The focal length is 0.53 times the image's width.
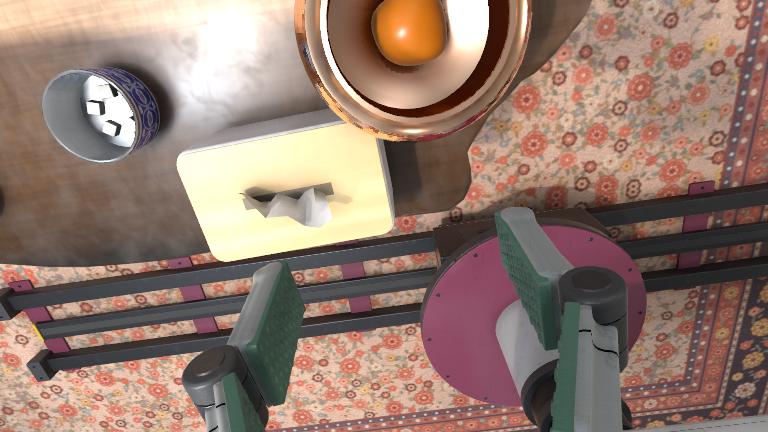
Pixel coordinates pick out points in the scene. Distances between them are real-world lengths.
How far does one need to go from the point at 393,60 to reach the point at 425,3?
0.174 ft

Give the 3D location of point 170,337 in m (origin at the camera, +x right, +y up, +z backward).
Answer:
(-0.614, -0.349, -1.187)

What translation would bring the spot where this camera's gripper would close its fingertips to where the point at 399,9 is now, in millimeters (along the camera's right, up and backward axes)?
(8, 191, -181)

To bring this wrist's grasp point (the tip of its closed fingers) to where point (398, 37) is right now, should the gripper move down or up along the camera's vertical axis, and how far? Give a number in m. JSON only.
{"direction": "up", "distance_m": 0.170}

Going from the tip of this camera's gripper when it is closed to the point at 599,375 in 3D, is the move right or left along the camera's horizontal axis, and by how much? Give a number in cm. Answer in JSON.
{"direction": "right", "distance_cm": 4.1}

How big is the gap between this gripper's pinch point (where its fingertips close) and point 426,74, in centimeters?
29.2

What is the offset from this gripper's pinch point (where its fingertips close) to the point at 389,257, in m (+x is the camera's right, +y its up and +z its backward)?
(0.009, -0.084, -0.899)

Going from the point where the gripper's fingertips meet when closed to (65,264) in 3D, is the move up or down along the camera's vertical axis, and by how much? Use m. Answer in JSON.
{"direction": "down", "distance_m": 0.050}

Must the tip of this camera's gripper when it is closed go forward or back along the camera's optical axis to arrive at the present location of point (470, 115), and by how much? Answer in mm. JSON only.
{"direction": "forward", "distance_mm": 163}

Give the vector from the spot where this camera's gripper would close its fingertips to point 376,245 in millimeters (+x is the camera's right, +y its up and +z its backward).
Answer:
(-24, -53, -885)

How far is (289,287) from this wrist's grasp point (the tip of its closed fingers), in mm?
42

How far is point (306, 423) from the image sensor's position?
1.344 m

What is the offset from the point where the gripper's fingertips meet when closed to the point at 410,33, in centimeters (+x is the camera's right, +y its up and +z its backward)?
(1.7, 17.2, -18.3)

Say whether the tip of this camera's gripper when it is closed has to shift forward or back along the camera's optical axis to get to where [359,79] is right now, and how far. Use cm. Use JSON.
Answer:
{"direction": "forward", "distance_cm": 23.5}

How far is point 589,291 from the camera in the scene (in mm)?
102

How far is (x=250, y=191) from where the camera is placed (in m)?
0.449

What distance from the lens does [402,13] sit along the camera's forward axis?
1.105ft

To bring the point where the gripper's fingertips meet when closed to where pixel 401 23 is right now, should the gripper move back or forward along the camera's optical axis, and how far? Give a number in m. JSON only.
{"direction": "forward", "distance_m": 0.181}

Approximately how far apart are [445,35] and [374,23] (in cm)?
6.2

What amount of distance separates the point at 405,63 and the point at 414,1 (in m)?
0.051
